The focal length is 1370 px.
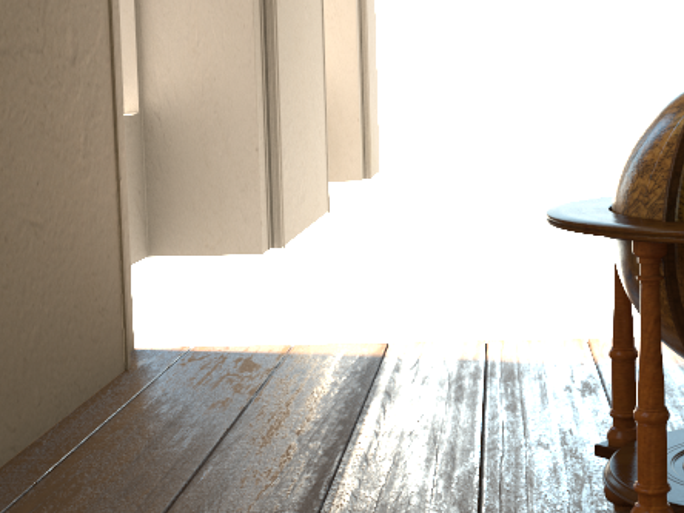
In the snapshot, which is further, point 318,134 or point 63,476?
point 318,134

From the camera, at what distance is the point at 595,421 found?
5.36m

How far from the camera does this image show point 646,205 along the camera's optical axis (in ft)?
11.6

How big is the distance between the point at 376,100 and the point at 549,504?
53.6 feet

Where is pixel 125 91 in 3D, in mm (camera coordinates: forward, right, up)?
(10923, -1672, 1291)

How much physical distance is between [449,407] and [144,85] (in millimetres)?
5988

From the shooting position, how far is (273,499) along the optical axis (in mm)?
4556

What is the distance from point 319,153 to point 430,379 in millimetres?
7848

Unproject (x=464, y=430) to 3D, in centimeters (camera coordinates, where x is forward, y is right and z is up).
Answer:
(531, 48, -67)

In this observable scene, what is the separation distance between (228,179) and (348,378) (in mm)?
4892

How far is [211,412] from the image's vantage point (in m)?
5.82

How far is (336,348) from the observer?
23.1ft

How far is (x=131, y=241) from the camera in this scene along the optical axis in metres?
10.7

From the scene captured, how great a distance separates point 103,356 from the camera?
21.0ft

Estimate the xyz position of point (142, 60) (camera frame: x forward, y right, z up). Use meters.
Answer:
(10.96, -1.55, 1.54)

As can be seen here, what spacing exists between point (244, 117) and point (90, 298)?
4.90 m

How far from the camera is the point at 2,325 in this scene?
5158 mm

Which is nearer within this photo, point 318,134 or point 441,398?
point 441,398

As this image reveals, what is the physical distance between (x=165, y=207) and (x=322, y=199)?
322cm

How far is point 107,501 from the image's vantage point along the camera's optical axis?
4.64m

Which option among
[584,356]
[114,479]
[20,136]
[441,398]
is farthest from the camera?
[584,356]

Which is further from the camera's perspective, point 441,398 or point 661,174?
point 441,398

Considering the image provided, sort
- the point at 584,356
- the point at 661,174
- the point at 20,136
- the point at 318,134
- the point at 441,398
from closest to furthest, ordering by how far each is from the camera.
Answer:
1. the point at 661,174
2. the point at 20,136
3. the point at 441,398
4. the point at 584,356
5. the point at 318,134
